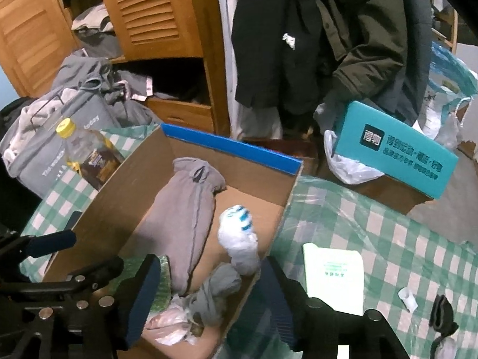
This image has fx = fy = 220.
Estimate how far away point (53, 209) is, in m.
0.422
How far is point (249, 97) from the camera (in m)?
0.500
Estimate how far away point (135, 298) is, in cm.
7.9
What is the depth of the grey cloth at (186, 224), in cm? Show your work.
Physical size ≈ 9.5 cm
Opposite edges: (150, 209), (208, 233)
Apparent size = √((208 - 150)² + (233 - 209)²) = 63 px
Depth = focal length · physical size / apparent size = 220 · 9.5 / 63 = 33.2 cm
